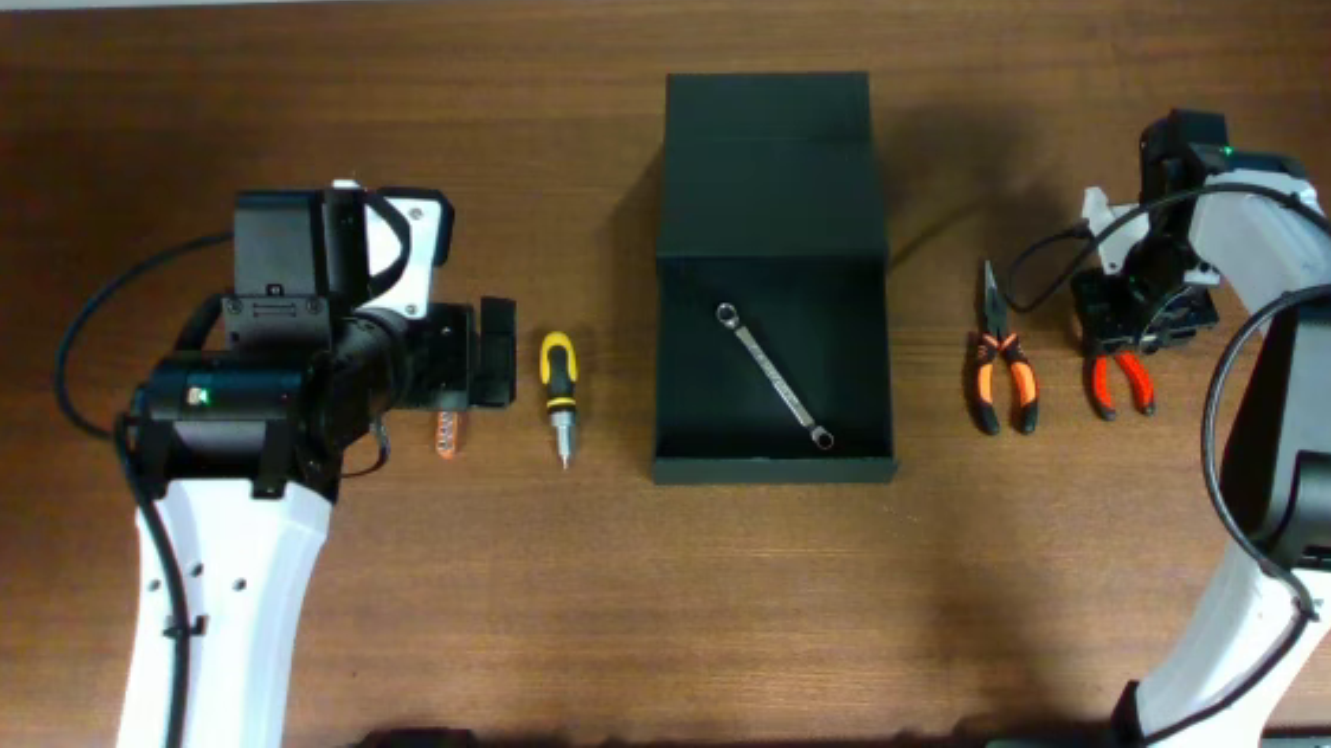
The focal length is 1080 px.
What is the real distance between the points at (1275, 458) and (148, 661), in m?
0.498
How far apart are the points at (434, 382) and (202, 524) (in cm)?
20.8
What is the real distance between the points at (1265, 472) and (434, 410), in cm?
44.8
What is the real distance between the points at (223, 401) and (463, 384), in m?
0.188
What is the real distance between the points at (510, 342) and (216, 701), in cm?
28.0
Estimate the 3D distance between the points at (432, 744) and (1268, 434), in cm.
52.7
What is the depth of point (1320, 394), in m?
0.510
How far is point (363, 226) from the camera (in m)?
0.546
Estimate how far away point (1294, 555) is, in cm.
53.1
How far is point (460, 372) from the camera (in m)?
0.632
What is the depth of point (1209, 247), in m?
0.680
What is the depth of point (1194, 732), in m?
0.644
